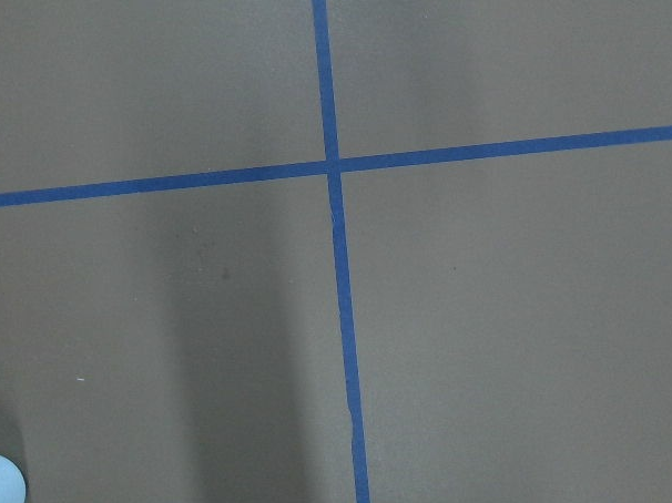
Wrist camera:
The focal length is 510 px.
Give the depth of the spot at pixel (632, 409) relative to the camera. 37.7 centimeters.
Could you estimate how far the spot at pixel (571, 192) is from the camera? 37.3 centimeters.
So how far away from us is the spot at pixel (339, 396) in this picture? 38.6 centimeters.
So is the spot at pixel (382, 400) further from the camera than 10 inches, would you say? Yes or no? Yes.
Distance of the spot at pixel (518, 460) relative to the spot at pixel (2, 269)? 41.7 centimeters.
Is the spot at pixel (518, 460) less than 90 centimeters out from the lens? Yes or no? Yes.
